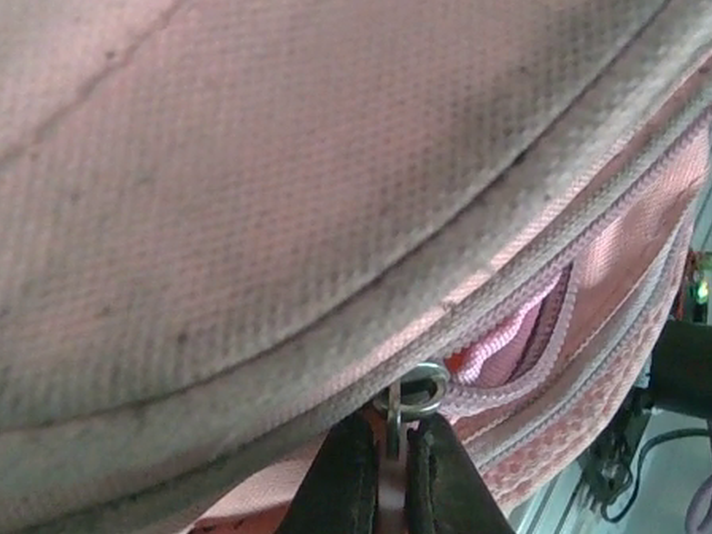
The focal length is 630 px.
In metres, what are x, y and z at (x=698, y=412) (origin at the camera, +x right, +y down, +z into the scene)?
(0.223, 0.094, 0.400)

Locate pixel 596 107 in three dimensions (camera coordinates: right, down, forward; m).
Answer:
(0.029, -0.019, 0.073)

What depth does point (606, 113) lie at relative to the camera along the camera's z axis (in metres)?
0.07

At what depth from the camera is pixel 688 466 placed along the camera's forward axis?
1.712 feet

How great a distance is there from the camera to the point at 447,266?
0.07 meters

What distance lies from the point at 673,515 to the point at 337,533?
0.55m

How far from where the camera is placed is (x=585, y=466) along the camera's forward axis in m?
0.39

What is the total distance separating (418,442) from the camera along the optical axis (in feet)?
0.26

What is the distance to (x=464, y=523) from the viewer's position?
0.205ft

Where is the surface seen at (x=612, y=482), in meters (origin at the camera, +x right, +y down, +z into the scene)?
(0.162, 0.136, 0.392)

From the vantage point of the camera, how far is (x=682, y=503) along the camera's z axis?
517 mm

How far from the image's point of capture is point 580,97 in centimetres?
7.4

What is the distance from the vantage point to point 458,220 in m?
0.07
